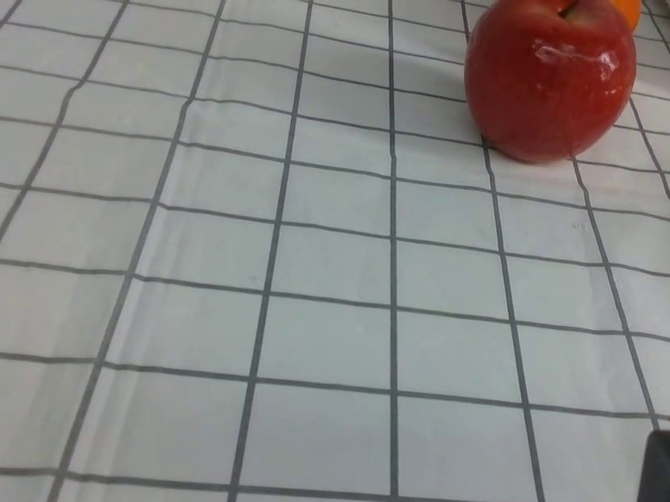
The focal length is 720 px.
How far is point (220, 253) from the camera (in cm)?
25.7
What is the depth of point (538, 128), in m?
0.314
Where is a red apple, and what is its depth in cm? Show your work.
Location: (548, 77)
Opposite edges: (464, 81), (634, 81)
Apparent size = 634 - 464 = 170 px
Actual size ≈ 7.2 cm
Distance from the camera = focal length * actual size / apparent size = 720 * 7.2 / 170 = 30.5 cm
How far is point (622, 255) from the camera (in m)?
0.311
